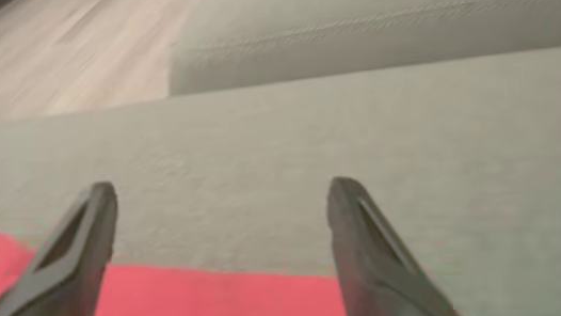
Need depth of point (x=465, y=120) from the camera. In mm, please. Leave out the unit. 248
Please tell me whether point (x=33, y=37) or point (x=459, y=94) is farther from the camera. point (x=33, y=37)
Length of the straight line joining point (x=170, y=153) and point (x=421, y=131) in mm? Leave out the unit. 136
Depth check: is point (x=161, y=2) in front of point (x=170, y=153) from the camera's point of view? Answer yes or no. No
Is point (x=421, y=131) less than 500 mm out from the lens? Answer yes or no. Yes
